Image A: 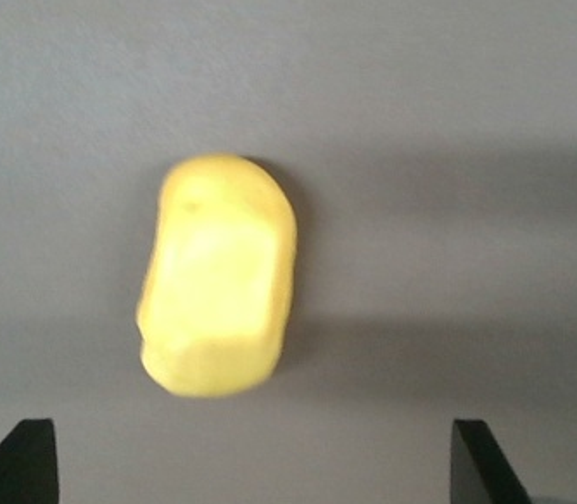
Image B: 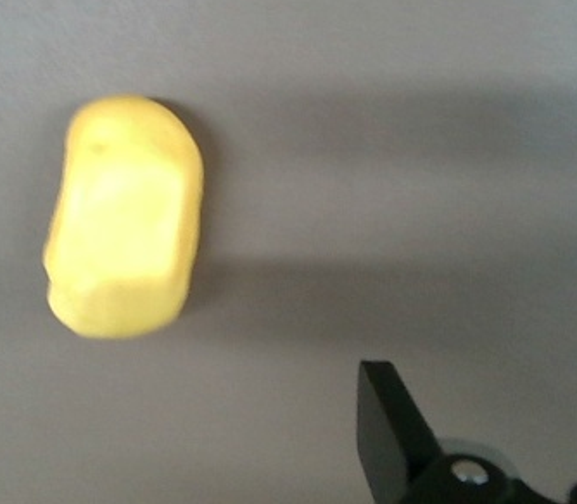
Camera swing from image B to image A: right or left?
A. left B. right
A
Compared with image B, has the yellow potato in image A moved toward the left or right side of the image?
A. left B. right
B
